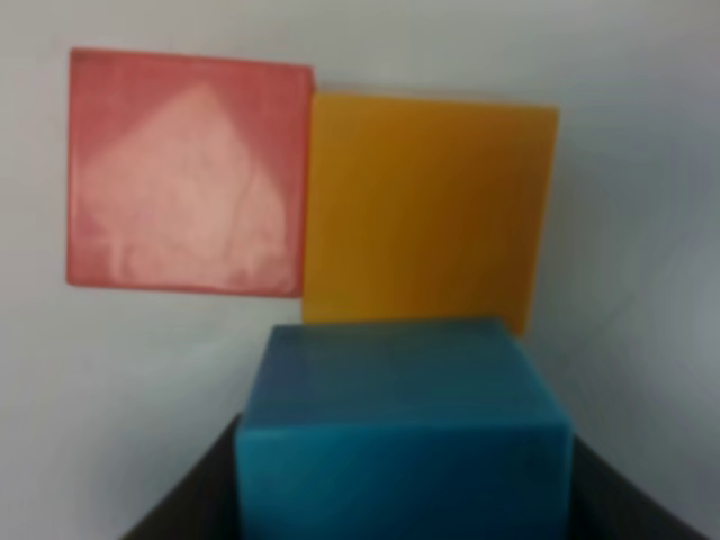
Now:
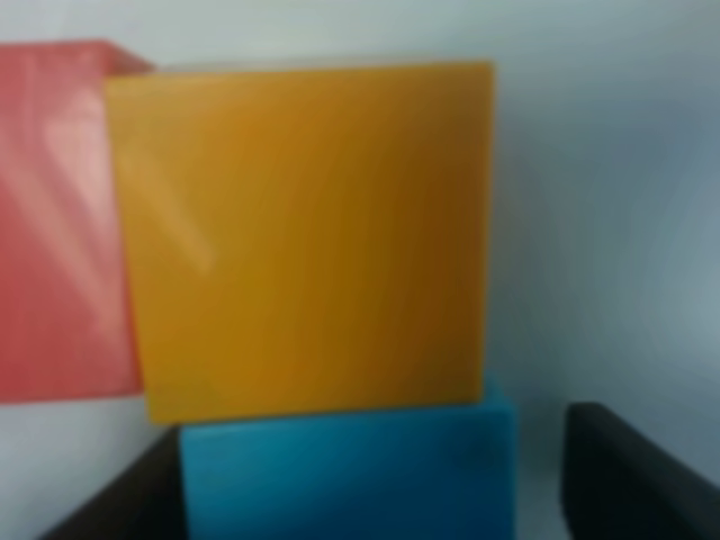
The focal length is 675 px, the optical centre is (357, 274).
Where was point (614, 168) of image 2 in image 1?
[655, 109]
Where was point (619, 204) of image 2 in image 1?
[660, 136]
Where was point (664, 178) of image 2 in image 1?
[692, 114]
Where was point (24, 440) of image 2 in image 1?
[226, 339]
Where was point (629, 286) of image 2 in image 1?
[673, 198]
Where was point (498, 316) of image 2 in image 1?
[574, 227]
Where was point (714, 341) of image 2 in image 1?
out of view
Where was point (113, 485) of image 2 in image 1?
on the gripper
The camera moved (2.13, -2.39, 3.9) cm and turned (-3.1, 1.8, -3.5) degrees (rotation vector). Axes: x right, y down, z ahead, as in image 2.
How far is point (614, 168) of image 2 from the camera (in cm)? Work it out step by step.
Match in image 1: (655, 109)
Lens distortion: small
Without the rotation = (655, 109) rotated by (3.1, -1.8, 3.5) degrees = (645, 90)
Disparity in y = 90 - 168 = -78 px
Pixels from centre = 90 - 274 = -184 px
Depth = (focal length * move down - pixels from centre * move ahead) / disparity = (675 * (-2.39) - (-184) * 3.9) / (-78) = (-1613.25 - (-717.6)) / (-78) = -895.65 / (-78) = 11.5 cm
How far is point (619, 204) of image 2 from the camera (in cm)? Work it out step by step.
Match in image 1: (660, 136)
Lens distortion: small
Without the rotation = (660, 136) rotated by (3.1, -1.8, 3.5) degrees = (647, 118)
Disparity in y = 118 - 204 = -86 px
Pixels from centre = 118 - 274 = -156 px
Depth = (focal length * move down - pixels from centre * move ahead) / disparity = (675 * (-2.39) - (-156) * 3.9) / (-86) = (-1613.25 - (-608.4)) / (-86) = -1004.85 / (-86) = 11.7 cm
